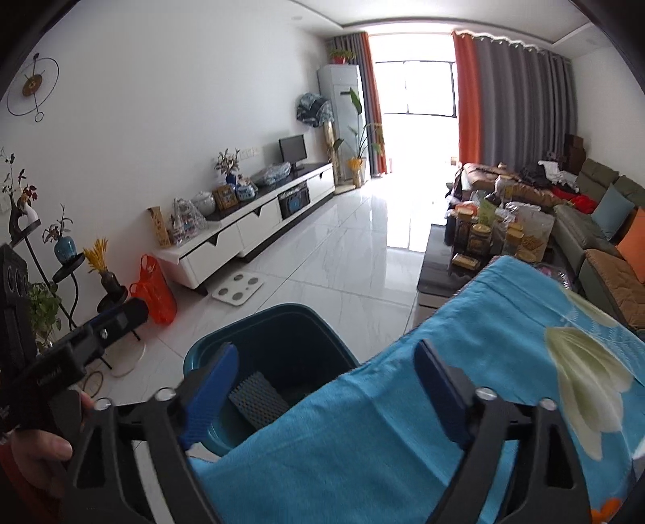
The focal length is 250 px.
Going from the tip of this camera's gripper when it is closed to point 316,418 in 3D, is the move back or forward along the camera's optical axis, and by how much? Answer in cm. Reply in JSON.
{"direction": "forward", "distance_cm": 3.9}

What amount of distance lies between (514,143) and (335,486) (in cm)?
376.1

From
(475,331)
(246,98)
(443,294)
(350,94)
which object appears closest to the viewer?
(475,331)

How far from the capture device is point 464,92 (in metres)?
2.135

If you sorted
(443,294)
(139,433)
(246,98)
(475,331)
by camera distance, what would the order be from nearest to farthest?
(139,433) → (475,331) → (443,294) → (246,98)

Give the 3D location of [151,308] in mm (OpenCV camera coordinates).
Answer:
(-1061, 183, 1230)

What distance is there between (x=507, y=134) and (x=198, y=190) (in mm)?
3661

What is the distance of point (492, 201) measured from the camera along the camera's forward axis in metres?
1.136

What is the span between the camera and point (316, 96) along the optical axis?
2414 millimetres

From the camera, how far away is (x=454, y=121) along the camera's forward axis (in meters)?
2.624

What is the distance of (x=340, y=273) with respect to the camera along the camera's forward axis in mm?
1607

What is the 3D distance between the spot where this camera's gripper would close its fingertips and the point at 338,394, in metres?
0.080

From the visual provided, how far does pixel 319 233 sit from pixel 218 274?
2.998 ft

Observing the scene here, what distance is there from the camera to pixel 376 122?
2.918m

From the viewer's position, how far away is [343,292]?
144.1 cm

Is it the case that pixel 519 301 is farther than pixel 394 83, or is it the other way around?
pixel 394 83

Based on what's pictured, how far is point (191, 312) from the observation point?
1425mm

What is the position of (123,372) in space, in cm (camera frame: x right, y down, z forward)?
(-120.0, 55.6, 102.7)

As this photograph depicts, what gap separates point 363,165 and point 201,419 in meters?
3.494

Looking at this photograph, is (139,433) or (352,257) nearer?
(139,433)

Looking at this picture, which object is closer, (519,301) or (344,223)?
(519,301)

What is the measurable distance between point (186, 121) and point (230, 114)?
467 millimetres

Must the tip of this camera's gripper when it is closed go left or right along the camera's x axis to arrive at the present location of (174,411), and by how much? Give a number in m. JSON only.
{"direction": "left", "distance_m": 0.052}

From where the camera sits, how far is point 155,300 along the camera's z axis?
1231mm

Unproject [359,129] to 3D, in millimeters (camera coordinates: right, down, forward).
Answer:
(461, -1992, 2827)

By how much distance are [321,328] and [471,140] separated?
11.604 feet

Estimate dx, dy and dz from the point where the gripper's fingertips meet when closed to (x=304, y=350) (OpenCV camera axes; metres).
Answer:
(-0.033, 0.071, 0.233)
